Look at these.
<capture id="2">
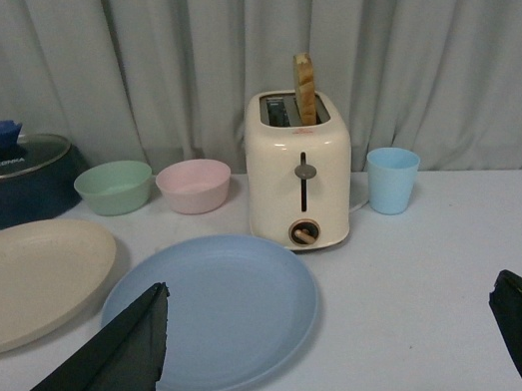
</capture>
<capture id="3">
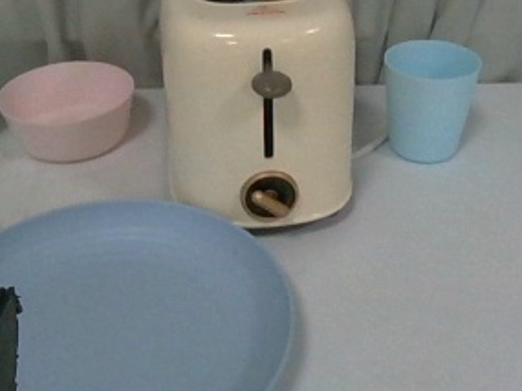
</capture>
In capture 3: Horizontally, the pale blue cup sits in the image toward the right.
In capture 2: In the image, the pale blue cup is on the right.
